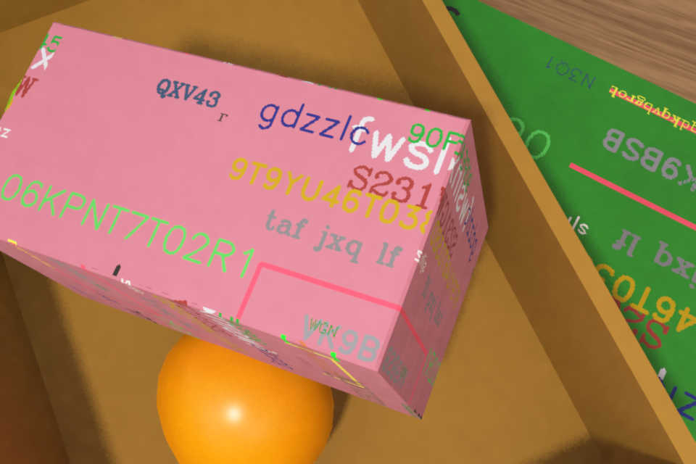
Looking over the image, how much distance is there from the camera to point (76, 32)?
9.21 inches

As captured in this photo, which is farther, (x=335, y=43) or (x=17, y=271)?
(x=335, y=43)

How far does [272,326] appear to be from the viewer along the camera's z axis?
19.0 cm

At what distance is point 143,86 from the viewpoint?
22.2 centimetres

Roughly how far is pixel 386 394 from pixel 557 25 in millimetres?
235

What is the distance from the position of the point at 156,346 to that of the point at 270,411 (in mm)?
87

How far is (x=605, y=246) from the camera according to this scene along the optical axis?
13.66 inches

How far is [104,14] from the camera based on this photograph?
38.2 centimetres

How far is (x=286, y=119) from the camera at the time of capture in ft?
0.684

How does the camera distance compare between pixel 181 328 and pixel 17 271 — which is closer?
pixel 181 328

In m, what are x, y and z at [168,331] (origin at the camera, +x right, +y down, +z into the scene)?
(-0.073, 0.040, 0.332)

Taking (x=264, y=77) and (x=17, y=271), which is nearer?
(x=264, y=77)

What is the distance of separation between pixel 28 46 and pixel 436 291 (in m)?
0.254

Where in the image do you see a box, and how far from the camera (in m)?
(246, 209), 0.202 m

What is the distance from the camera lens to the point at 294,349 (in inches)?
7.84

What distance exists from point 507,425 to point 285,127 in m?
0.170

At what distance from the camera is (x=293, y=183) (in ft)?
0.662

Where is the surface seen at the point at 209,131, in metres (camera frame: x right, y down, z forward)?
(-0.036, -0.026, 0.212)
